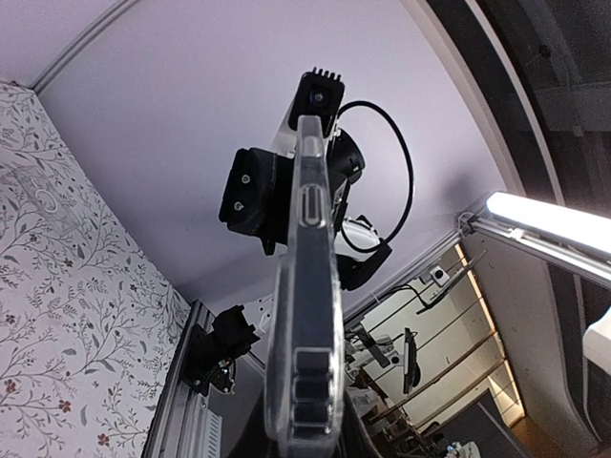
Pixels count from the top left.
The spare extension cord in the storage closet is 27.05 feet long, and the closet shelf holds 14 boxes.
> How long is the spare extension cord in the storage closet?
The spare extension cord is 27.05 feet long.
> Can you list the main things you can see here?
Robot arm parts, floral-patterned surface, pale wall, tube light, black cable, clear-edged object
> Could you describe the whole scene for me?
The view is tilted, with a narrow, clear-edged object standing upright in the middle, close to the camera. Behind it are black and white robot arm parts with a looping black cable, against a pale wall. A floral-patterned surface fills the left side, and a bright white tube light shines on the right.
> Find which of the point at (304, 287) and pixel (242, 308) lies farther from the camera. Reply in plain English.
Pixel (242, 308) sits farther back.
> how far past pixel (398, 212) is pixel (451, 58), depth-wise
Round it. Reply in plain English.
Just about 1.4 m.
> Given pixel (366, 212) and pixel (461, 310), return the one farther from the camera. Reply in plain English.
It's pixel (461, 310).
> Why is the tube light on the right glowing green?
It isn't green; it's glowing white.
